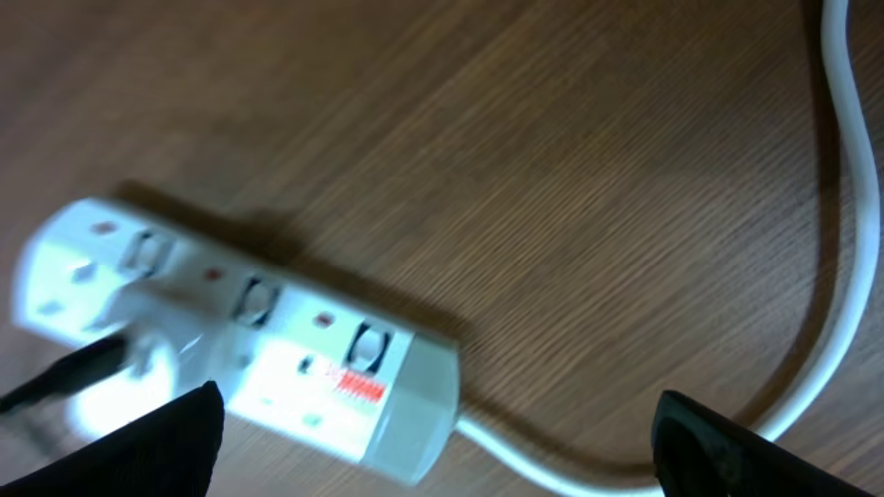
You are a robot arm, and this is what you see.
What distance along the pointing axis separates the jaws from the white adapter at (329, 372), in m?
0.09 m ahead.
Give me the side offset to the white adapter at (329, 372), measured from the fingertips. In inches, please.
Just about 2 in left.
